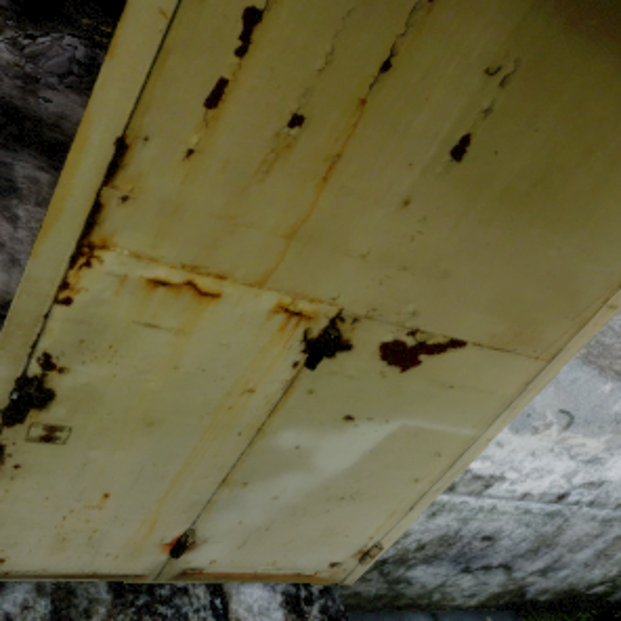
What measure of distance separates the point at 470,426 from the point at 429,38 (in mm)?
2292

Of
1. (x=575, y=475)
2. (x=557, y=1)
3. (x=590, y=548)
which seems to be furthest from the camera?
(x=590, y=548)

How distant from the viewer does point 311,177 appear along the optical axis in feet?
7.99

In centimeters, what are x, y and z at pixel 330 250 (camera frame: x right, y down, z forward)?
(6, -24, 270)

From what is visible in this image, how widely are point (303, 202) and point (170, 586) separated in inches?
101

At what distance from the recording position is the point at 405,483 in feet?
13.4

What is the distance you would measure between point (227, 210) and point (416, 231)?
2.71 feet

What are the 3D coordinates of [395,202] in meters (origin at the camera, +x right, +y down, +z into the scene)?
(0.30, -0.41, 2.67)

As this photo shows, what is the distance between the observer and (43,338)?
2406mm

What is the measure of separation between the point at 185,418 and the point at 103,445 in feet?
1.28

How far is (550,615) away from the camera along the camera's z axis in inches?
252

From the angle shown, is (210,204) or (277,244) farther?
(277,244)

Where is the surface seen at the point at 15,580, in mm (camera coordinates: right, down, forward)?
(-1545, 1418, 3313)

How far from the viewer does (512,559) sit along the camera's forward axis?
17.8ft

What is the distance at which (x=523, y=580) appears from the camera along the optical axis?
5.77m

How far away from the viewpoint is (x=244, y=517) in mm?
3704

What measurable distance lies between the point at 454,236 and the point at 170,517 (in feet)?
6.49

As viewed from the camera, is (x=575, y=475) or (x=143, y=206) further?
(x=575, y=475)

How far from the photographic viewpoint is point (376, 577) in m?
4.84

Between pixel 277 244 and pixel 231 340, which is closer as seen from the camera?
pixel 277 244

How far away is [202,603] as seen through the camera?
394 cm

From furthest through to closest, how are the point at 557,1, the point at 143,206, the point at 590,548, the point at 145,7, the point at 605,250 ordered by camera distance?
1. the point at 590,548
2. the point at 605,250
3. the point at 557,1
4. the point at 143,206
5. the point at 145,7

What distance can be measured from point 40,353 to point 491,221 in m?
1.90
